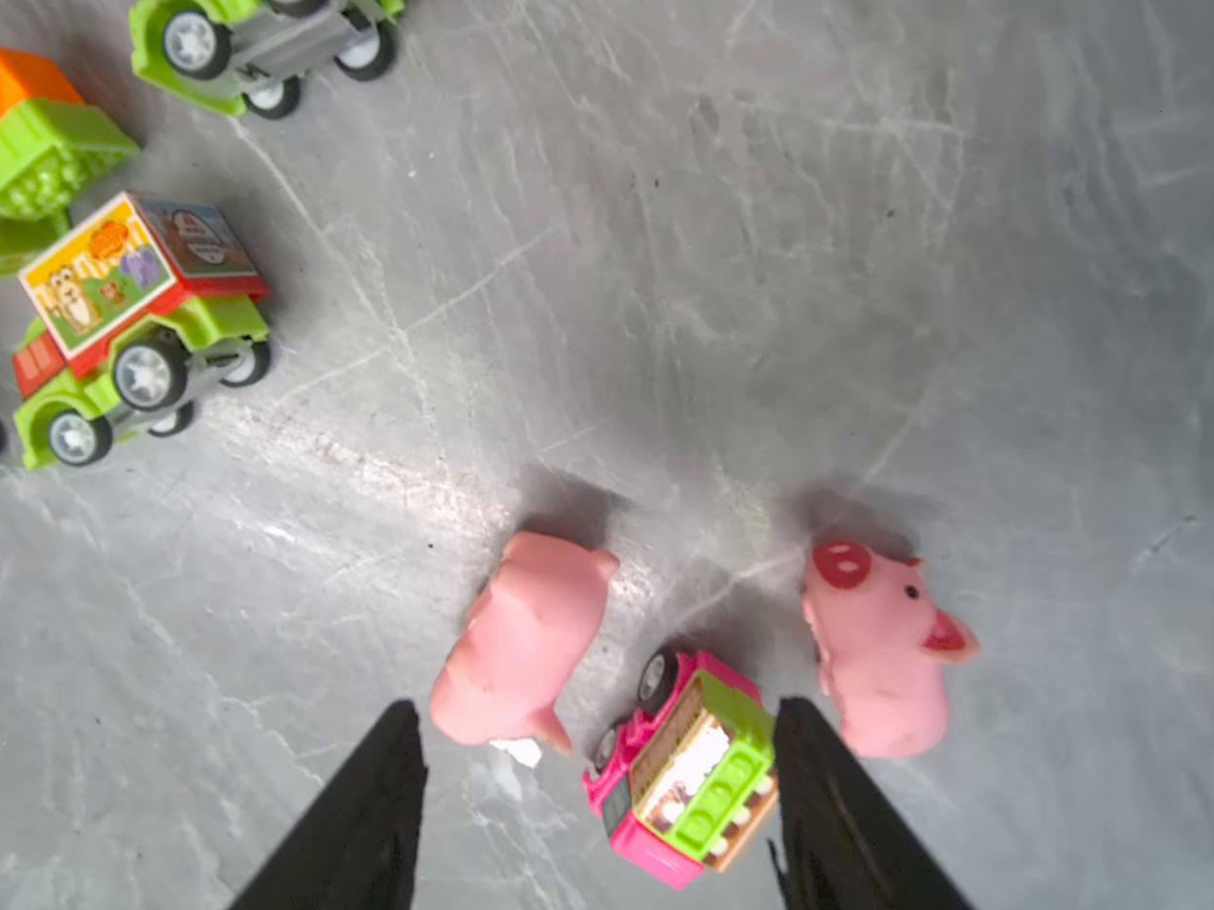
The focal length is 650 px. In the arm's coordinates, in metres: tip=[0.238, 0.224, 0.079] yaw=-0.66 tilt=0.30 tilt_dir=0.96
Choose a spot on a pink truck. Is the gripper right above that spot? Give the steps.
Pink truck: pixel (682, 768)
Spot straight below the gripper: (609, 565)
Error right in the image ≈ 0.016 m
Error up in the image ≈ -0.036 m
Image right, in the arm's axes = (cos(yaw), sin(yaw)) = (cos(-0.66), sin(-0.66)) = (0.790, -0.613)
Image up, in the arm's axes = (-sin(yaw), cos(yaw)) = (0.613, 0.790)
Move = error right × image right + error up × image up = 0.016 × (0.790, -0.613) + (-0.036) × (0.613, 0.790) = (-0.009, -0.038) m
Target = tip + move = (0.238, 0.224) + (-0.009, -0.038) = (0.229, 0.186) m
Distance to move = √((-0.009)² + (-0.038)²) = 0.039 m
Lined up (within 0.02 m)? 0.039 ≥ 0.02, so no
